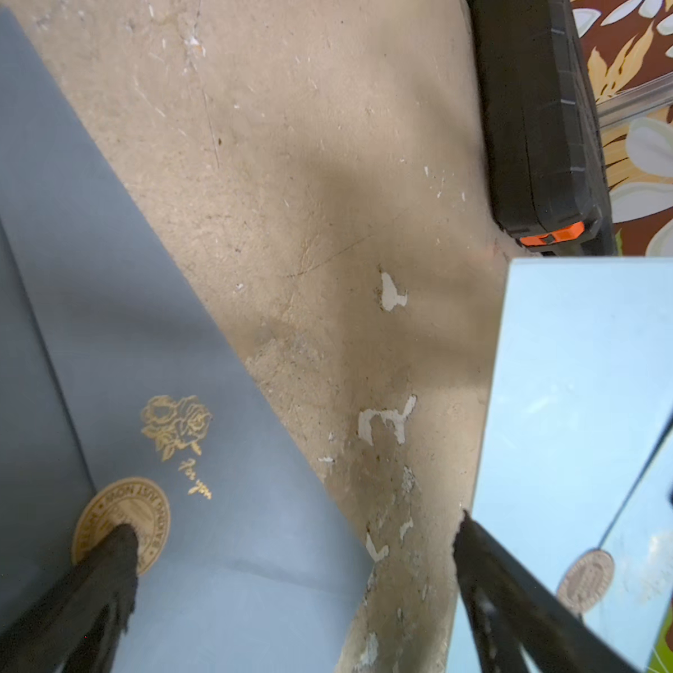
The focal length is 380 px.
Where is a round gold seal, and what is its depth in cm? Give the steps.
Pixel: (132, 501)
Opposite edges: (81, 516), (167, 531)
Apparent size = sqrt((167 - 81)**2 + (531 - 516)**2) = 87 px
Actual size ~ 2.4 cm
Distance from the camera = focal length * actual size / apparent size = 380 * 2.4 / 87 = 10.5 cm
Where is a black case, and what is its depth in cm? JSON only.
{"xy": [539, 110], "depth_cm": 34.6}
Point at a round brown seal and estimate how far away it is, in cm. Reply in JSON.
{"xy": [588, 580], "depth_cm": 13.6}
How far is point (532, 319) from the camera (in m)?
0.101
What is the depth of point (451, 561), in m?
0.237
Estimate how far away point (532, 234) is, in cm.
38.6
